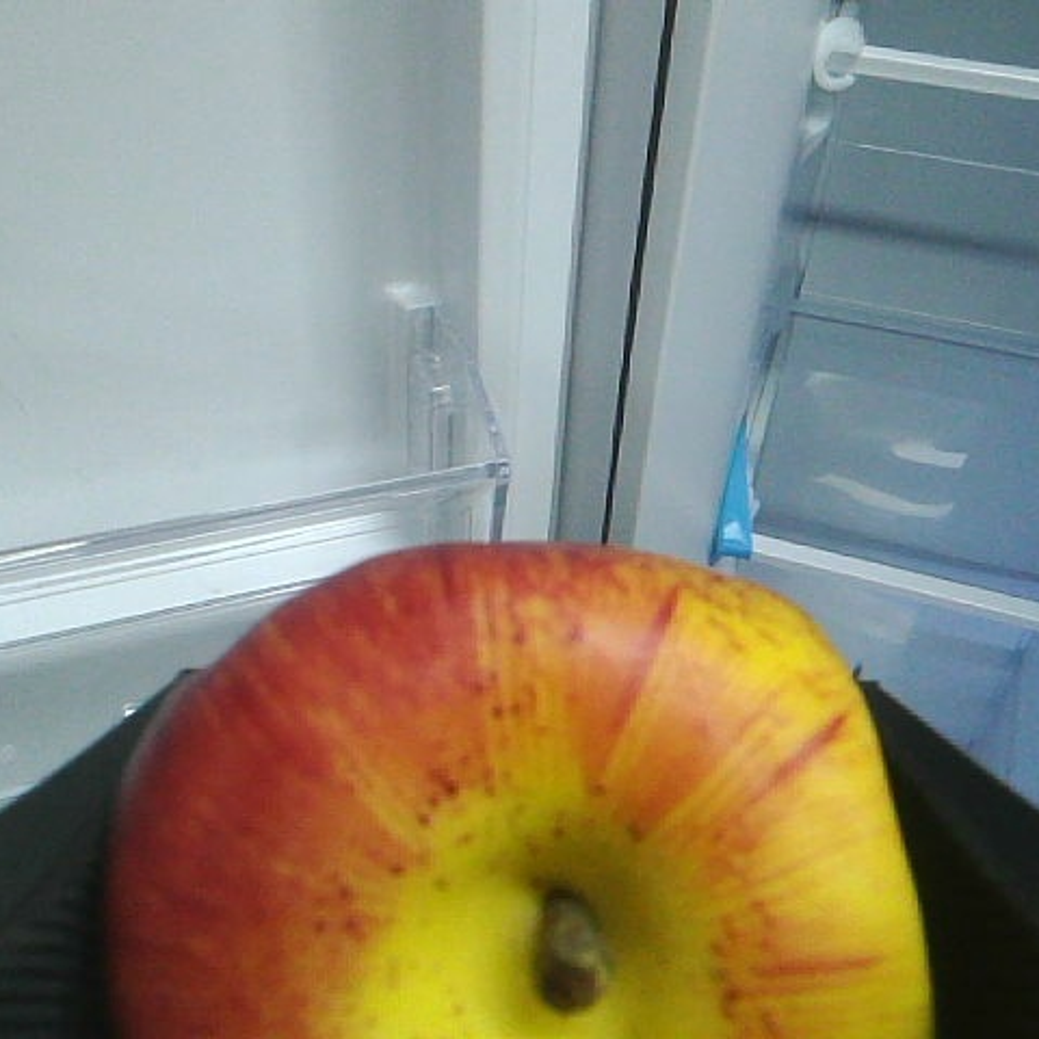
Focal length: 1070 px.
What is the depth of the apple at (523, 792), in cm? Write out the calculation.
True size ≈ 6.2 cm
Edges: (122, 792), (890, 792)
Apparent size = 890 − 122 = 768 px
Depth = focal length × true size ÷ apparent size = 1070 × 6.2 ÷ 768 = 8.6 cm
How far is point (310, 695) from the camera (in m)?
0.082
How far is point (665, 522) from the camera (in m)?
0.507
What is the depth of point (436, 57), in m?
0.293
